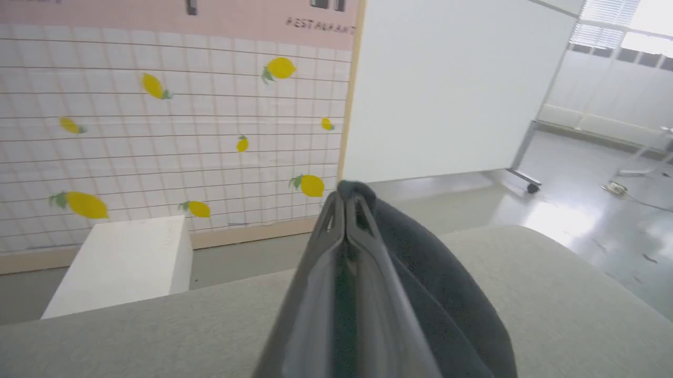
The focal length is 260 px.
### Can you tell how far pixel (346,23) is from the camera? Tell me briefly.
647 mm.

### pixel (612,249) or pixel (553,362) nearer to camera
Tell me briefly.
Pixel (553,362) sits closer.

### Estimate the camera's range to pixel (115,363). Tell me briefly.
Pixel (115,363) sits about 228 mm away.

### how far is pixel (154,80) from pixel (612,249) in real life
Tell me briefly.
1812 mm

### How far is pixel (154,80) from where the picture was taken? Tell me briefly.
566 mm from the camera.

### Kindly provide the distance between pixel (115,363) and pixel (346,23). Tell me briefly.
Just about 741 mm.

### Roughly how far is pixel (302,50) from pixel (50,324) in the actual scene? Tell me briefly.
Estimated: 653 mm.

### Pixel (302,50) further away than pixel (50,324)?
Yep

